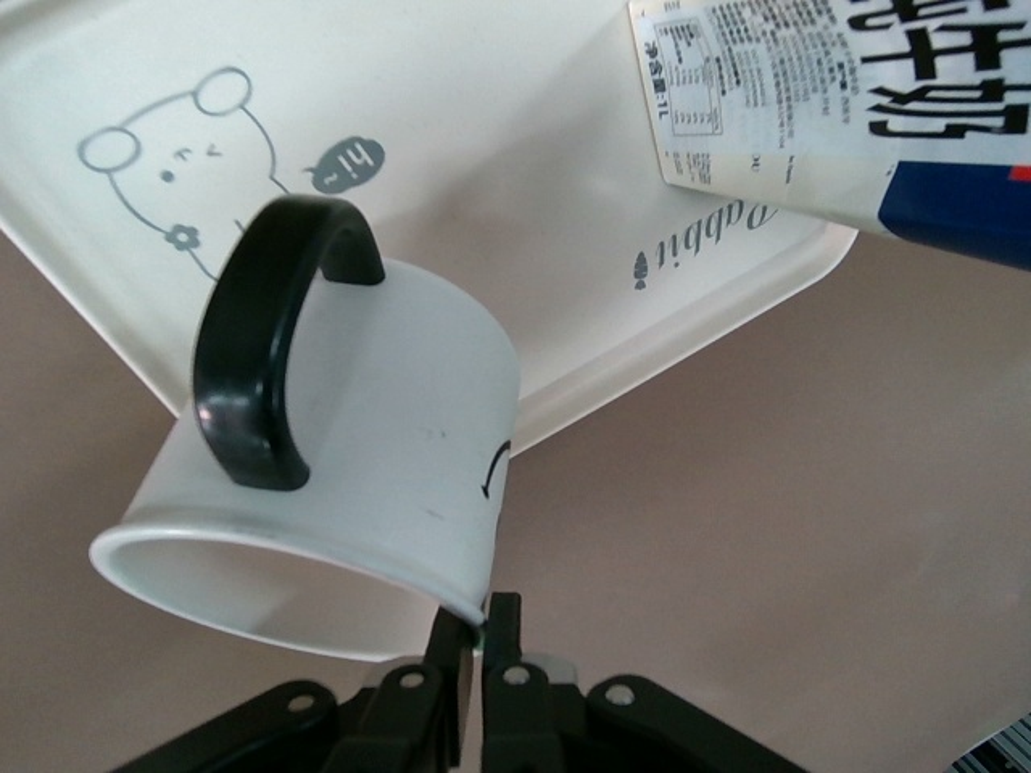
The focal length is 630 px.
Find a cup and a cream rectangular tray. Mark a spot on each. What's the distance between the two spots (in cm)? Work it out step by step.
Cup: at (316, 506), depth ≈ 11.8 cm
Cream rectangular tray: at (480, 124), depth ≈ 23.1 cm
Gap in the image plane ≈ 12.4 cm
Depth gap = 23.1 − 11.8 = 11.3 cm
Straight-line distance = √(gap in the image plane² + depth gap²) = √(12.4² + 11.3²) = 16.8 cm
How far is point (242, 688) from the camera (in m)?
0.31
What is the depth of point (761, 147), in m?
0.20
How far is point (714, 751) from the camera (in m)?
0.09
